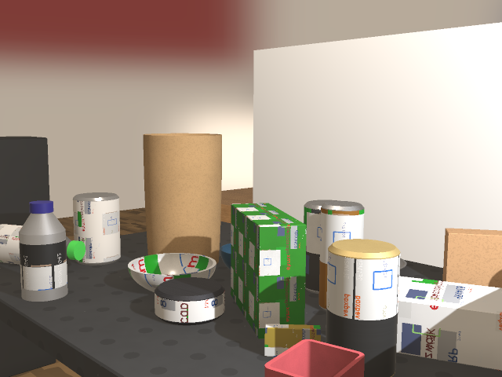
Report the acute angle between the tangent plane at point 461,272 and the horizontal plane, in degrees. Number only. 90
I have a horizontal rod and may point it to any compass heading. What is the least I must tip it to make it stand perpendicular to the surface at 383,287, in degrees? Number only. 0
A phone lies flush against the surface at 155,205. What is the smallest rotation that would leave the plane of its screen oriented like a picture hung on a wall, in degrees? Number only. 1
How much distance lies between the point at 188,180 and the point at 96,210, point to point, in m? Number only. 0.162
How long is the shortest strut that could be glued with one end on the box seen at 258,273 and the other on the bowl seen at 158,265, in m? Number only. 0.030
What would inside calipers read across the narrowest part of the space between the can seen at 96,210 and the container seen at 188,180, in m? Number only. 0.046
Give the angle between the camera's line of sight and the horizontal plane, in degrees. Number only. 7
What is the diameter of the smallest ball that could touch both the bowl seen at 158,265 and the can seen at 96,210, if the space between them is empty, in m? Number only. 0.108
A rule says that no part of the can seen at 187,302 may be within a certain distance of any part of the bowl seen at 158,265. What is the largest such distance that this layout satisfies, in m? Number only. 0.012
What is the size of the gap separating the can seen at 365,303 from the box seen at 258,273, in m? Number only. 0.064
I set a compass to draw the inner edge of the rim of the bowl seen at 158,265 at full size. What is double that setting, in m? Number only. 0.114
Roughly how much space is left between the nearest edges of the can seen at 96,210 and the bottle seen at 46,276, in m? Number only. 0.121
